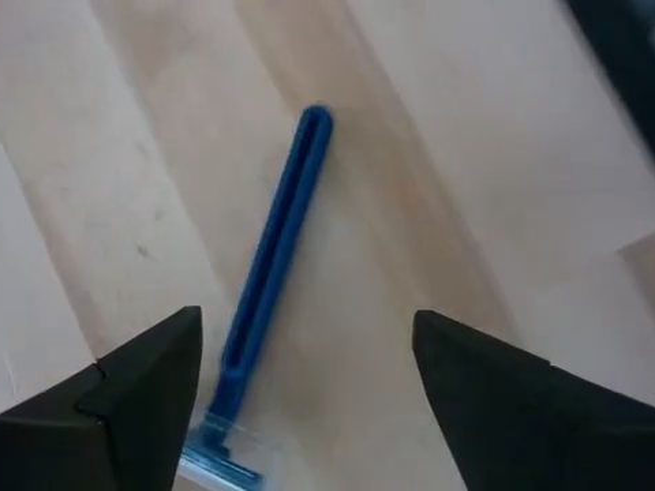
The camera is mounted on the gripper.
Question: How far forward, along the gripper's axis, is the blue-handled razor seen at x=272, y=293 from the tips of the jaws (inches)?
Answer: 0.7 inches.

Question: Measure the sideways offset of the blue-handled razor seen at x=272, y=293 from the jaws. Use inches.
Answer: Left 0.4 inches.

